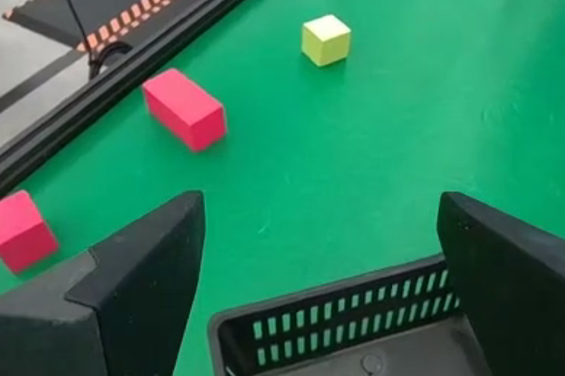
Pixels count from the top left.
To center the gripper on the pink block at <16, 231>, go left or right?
left
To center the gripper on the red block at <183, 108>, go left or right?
left
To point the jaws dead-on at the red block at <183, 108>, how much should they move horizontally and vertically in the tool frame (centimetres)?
8.0 to the left and 4.1 down
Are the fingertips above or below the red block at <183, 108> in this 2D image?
below
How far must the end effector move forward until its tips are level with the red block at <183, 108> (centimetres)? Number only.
23.0
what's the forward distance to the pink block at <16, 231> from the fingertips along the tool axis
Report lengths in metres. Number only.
0.136
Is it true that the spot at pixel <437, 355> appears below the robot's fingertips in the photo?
yes
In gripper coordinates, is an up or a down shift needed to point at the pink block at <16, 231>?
down
